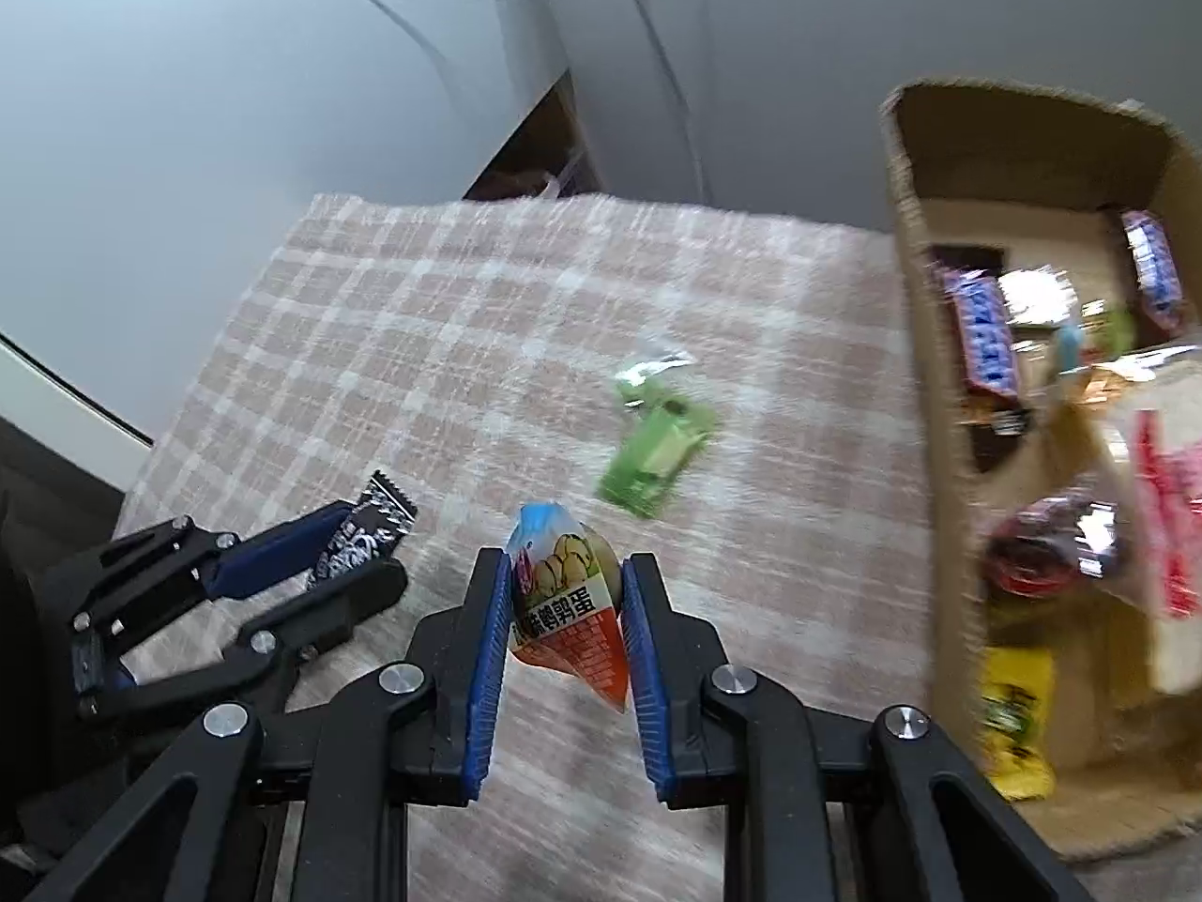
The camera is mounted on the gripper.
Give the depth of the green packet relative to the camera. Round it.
I'd say 20 centimetres.
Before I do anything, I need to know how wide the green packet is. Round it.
Looks like 2 centimetres.
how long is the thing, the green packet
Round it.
Best guess, 5 centimetres.
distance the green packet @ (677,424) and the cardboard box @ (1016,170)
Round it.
approx 20 centimetres
